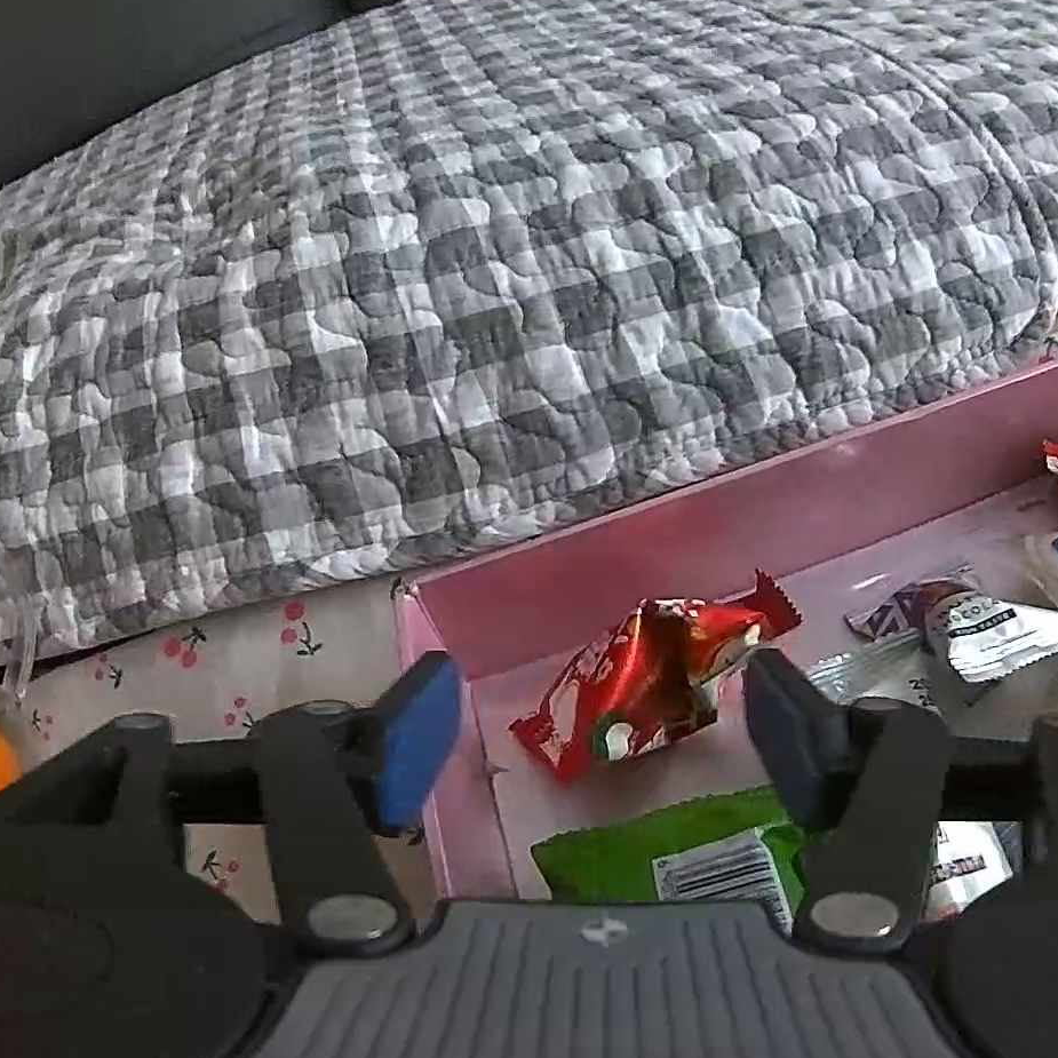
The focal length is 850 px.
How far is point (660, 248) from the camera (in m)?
0.264
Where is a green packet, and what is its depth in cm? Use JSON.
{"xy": [732, 845], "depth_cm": 14.3}
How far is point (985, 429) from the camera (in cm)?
21.9
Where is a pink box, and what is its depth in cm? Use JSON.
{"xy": [840, 515], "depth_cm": 22.3}
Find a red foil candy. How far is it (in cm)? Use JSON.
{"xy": [637, 691], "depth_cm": 18.3}
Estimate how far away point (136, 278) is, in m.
0.288
